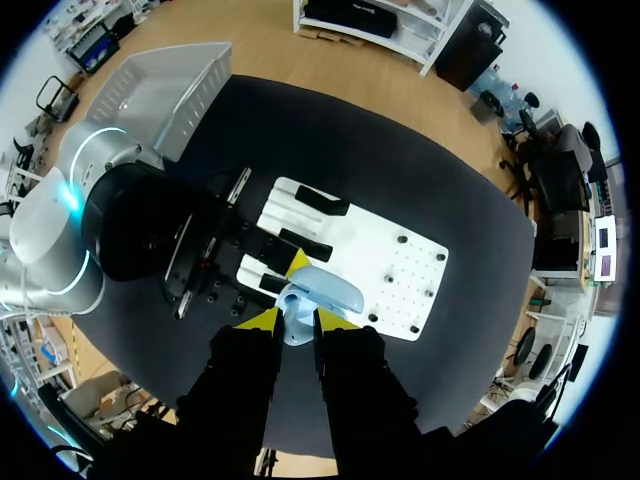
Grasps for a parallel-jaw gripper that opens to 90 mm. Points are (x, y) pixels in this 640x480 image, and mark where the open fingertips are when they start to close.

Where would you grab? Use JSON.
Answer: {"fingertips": [[314, 218], [325, 190]]}

